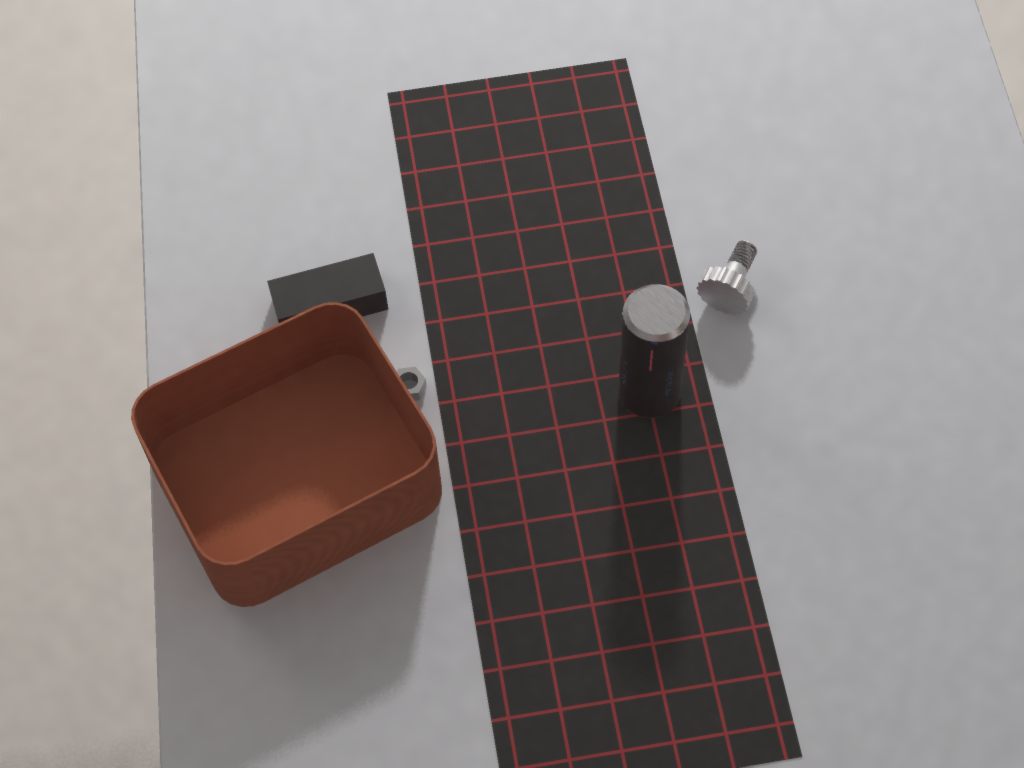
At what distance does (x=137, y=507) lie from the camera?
2.21 m

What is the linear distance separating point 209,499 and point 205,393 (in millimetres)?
88

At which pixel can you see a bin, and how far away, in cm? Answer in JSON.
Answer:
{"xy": [289, 452], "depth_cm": 149.1}

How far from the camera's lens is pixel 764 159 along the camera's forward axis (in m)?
1.63

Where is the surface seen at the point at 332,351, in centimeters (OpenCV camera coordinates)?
(-15.4, -2.8, 153.0)

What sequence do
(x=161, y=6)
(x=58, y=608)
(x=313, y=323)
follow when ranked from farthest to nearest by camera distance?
(x=58, y=608) → (x=161, y=6) → (x=313, y=323)

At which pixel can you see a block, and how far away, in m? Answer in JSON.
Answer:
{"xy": [331, 287], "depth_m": 1.538}

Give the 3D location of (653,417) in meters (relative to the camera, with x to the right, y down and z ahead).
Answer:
(0.119, 0.028, 1.496)

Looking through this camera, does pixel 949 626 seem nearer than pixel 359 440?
Yes

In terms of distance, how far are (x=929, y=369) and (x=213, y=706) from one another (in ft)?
2.16

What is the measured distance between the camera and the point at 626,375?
4.779 feet

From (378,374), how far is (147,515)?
2.623ft

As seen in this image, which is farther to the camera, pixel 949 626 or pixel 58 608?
pixel 58 608

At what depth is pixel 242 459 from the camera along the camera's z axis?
58.63 inches

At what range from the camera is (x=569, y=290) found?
1.57m

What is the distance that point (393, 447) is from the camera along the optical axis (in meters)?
1.49

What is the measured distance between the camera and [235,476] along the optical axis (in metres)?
1.48

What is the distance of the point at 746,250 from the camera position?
154.6 cm

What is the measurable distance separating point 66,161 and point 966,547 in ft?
4.93
